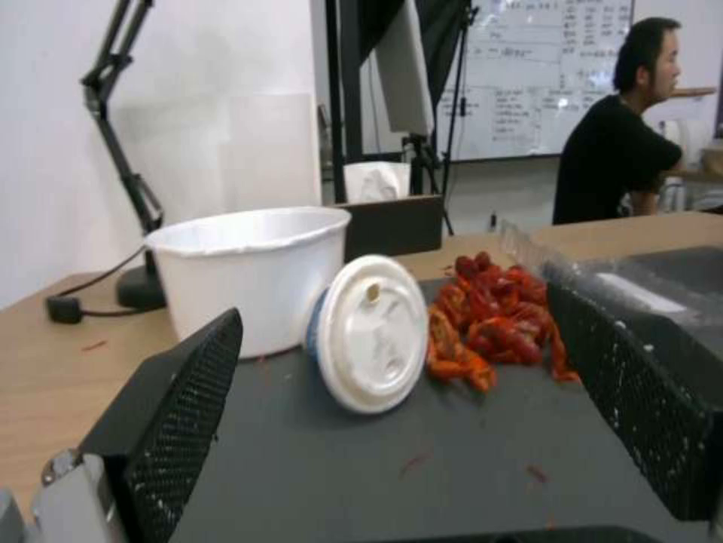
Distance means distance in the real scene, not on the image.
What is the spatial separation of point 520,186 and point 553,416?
2.916m

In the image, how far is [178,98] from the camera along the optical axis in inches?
26.74

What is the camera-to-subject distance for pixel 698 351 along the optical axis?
0.078m

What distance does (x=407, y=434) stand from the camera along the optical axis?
26.4 cm

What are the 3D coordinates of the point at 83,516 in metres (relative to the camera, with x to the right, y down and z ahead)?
(-0.046, 0.030, 0.061)

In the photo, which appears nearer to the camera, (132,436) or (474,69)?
(132,436)

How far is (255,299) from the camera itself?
1.129 feet

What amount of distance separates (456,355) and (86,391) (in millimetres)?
347

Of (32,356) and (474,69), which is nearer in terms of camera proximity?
(32,356)

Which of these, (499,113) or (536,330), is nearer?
(536,330)

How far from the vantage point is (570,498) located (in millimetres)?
207

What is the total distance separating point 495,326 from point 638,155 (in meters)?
1.648

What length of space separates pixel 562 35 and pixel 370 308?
2914 millimetres

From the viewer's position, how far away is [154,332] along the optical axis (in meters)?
0.453

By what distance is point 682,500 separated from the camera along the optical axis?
69 mm

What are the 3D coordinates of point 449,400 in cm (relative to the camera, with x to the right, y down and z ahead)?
(7.1, 7.5, 29.4)

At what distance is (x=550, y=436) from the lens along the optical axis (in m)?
0.251
